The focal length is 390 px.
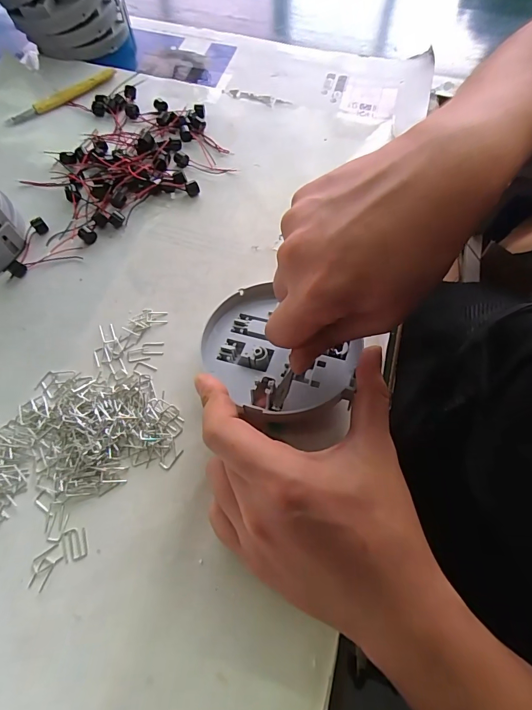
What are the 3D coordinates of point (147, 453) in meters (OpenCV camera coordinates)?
(-0.076, 0.062, 0.256)

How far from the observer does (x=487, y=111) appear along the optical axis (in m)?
0.175

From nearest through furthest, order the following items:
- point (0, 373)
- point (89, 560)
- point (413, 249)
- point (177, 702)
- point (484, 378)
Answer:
point (413, 249), point (177, 702), point (89, 560), point (0, 373), point (484, 378)

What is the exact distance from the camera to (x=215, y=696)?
20.9cm

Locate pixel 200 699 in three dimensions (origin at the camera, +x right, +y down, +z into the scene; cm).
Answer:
(-3.3, 17.1, 20.9)

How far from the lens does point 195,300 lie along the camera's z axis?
29.9cm

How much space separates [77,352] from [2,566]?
0.432ft

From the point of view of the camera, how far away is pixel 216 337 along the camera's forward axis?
0.269 metres

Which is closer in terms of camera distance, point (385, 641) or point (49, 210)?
point (385, 641)

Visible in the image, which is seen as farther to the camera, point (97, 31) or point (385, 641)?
point (97, 31)

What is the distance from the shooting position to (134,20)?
1.430 ft

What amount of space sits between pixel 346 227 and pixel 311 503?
128 mm

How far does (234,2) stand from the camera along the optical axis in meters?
0.475

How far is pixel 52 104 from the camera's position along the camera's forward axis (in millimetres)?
371

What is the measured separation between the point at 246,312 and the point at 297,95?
0.883 ft

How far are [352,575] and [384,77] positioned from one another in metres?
0.465

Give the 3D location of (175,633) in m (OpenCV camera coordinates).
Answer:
(-0.048, 0.147, 0.220)

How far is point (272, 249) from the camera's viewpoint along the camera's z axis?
31.8 cm

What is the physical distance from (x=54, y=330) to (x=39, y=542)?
13.9cm

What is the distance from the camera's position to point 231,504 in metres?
0.212

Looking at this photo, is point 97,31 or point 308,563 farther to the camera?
point 97,31

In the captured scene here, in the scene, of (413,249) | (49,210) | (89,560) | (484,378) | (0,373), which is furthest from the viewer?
(484,378)

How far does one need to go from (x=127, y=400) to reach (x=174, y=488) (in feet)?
0.213
